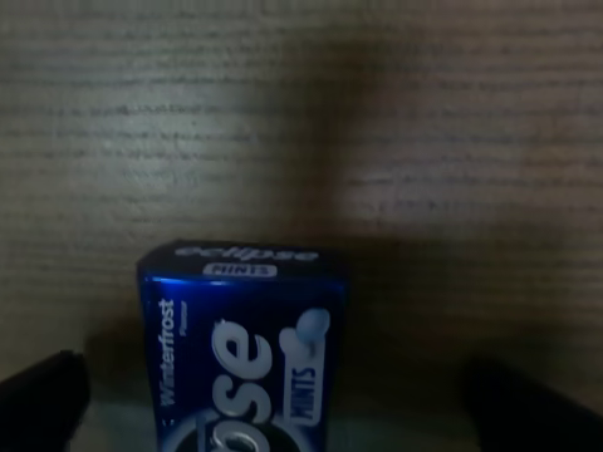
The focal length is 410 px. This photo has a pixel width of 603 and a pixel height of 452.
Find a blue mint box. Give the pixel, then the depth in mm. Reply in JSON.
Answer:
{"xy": [244, 333], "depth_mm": 74}

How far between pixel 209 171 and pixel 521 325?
8.0 cm

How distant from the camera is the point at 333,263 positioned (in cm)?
8.2

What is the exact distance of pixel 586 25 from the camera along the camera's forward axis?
0.279 feet

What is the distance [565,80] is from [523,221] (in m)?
0.030

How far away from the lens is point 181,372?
76 millimetres

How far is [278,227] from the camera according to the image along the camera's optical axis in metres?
0.092

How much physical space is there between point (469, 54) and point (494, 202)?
0.104 ft

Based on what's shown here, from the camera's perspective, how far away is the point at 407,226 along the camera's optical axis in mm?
93

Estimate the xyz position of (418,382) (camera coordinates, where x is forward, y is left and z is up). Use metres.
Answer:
(0.099, -0.028, -0.037)

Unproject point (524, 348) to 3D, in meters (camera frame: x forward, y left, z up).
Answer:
(0.098, -0.052, -0.029)

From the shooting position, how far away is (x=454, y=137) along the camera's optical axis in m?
0.089

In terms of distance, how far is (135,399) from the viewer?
0.327ft

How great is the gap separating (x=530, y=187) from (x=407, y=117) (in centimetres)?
3.1

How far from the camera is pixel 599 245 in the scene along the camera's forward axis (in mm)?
94
